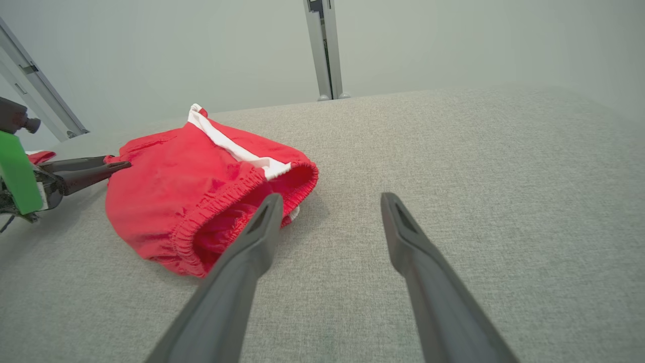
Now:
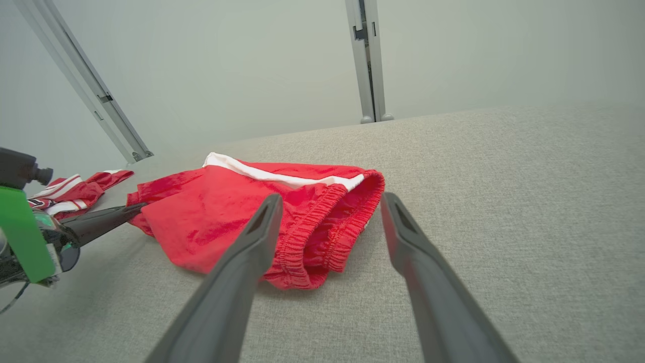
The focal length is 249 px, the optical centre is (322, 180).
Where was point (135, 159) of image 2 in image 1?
[68, 137]
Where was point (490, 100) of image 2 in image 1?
[443, 83]
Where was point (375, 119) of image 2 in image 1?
[332, 98]
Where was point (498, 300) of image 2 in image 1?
hidden
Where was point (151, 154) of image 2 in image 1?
[87, 131]
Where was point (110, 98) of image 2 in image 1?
[35, 68]
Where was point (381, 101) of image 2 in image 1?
[338, 80]
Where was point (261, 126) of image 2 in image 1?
[212, 103]
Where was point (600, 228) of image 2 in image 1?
[520, 209]
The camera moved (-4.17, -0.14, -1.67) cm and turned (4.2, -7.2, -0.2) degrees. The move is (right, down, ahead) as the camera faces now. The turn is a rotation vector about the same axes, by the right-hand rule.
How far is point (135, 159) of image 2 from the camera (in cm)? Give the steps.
Same point in image 1: (68, 137)
Lens distortion: too large to triangulate
Estimated depth ≈ 101.6 cm
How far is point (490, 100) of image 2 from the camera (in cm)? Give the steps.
Same point in image 1: (443, 83)
Lens distortion: small
Corrected for the turn = (443, 83) rotated by (-4.2, 7.2, 0.2) degrees = (481, 98)
Disparity in x = 481 - 490 = -9 px, too small to triangulate
Estimated depth ≈ 71.9 cm
